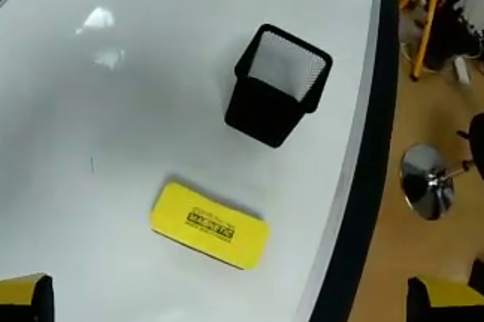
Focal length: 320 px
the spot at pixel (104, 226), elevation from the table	0 cm
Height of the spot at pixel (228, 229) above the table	3 cm
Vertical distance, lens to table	32 cm
